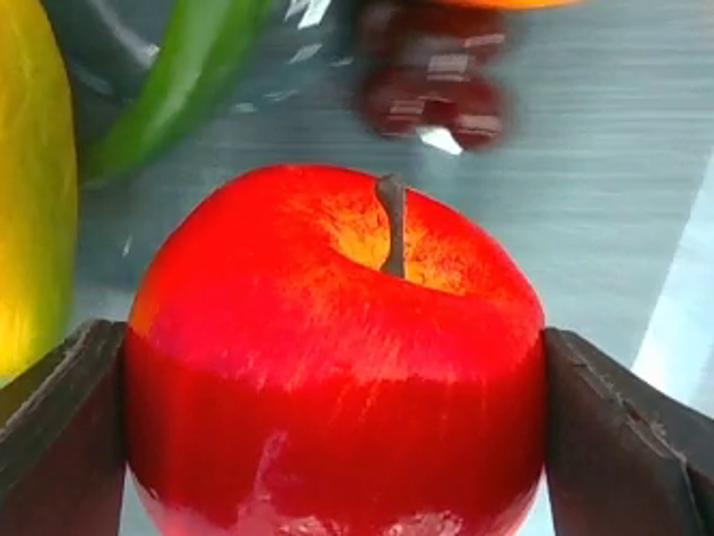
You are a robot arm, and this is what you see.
1. What's farther from the viewpoint: the spot at pixel 622,226 or the spot at pixel 498,434? Answer in a sentence.
It would be the spot at pixel 622,226.
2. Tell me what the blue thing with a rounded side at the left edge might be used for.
It's yellow, not blue; it may be a piece of produce.
3. Quick check: how far is the red apple at 337,453 from the spot at pixel 378,239? A rough figure will do. Tell me briefly.
4 centimeters
4. Depth of the spot at pixel 571,20 from the viewer? A rough figure will do. Answer in a sentence.
The camera is 22 centimeters from the spot at pixel 571,20.
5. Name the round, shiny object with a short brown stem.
An apple
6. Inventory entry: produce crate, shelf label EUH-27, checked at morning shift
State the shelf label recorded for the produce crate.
EUH-27
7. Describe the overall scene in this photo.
A gripper's dark jaws are on either side of a large piece of red fruit in the foreground. Behind it, blurry yellow, green, dark red and orange items rest on or near a grey surface.
8. What's the depth of the red apple at 337,453 in this frame? A rough figure will do. Tell me briefly.
About 11 centimeters from the camera.
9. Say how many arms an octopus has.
An octopus has eight arms.
